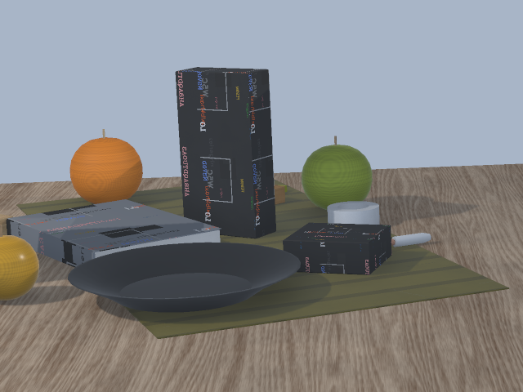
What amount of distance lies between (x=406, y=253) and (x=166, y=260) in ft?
0.743

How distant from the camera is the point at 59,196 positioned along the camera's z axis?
5.935 feet

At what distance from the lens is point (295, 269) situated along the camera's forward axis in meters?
1.307

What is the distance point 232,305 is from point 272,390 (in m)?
0.228

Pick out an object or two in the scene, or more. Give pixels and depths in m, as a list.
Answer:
- box (226, 149): 1.530 m
- plate (184, 275): 1.379 m

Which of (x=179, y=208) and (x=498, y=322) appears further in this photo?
(x=179, y=208)

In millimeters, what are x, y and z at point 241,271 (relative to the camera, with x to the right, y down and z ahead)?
(-18, 68, 1372)

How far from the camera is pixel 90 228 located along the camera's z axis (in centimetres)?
150.9

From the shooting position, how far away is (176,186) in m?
1.835

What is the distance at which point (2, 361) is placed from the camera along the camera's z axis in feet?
3.815

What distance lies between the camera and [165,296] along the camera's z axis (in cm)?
130.8

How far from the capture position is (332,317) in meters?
1.240

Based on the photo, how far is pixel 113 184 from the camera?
170.1cm

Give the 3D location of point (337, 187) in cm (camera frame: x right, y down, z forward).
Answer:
(8.0, -0.9, 160.8)

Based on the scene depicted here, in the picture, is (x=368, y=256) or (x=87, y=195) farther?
(x=87, y=195)

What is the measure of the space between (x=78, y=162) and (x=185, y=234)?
0.955 ft

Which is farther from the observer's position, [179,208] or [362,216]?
[179,208]

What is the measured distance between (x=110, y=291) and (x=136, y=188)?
1.356ft
